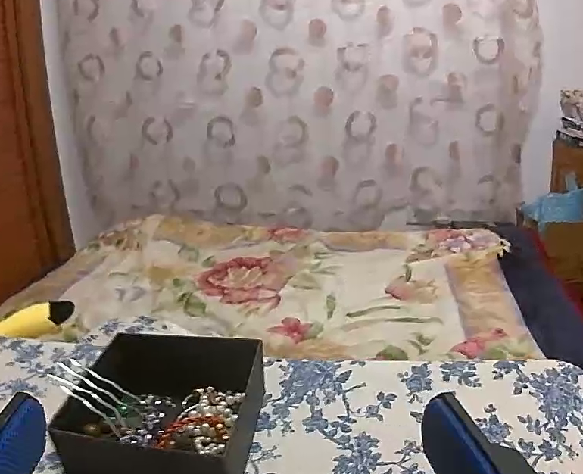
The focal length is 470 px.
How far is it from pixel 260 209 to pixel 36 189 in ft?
3.818

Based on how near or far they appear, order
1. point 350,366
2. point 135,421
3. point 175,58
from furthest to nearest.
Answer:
point 175,58 > point 350,366 > point 135,421

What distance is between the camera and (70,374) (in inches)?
16.06

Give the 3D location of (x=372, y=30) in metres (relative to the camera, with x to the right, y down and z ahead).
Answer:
(0.385, -0.937, 1.962)

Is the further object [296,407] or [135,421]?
[296,407]

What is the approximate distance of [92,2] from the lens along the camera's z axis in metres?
1.998

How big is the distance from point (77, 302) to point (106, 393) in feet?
2.743

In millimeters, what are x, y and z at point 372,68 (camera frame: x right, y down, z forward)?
(381, -769, 2024)

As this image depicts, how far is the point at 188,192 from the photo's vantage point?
2.292 meters

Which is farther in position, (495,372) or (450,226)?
(450,226)

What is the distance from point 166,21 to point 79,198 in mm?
1042

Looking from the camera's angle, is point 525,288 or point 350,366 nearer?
point 350,366

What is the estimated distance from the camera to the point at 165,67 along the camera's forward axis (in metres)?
2.095

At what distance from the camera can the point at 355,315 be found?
1.064 meters

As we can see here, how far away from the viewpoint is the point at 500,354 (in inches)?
33.46

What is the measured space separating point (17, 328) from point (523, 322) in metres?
1.067

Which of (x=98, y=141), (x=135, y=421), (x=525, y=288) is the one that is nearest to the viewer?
(x=135, y=421)

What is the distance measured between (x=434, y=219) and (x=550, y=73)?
0.963 metres

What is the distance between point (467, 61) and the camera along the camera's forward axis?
6.348ft

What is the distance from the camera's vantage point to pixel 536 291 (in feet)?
3.595

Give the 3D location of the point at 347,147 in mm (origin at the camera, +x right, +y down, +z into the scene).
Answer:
(268, -419, 2152)

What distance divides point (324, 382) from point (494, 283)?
92.4 cm

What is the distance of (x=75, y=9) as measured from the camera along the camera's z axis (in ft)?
6.597
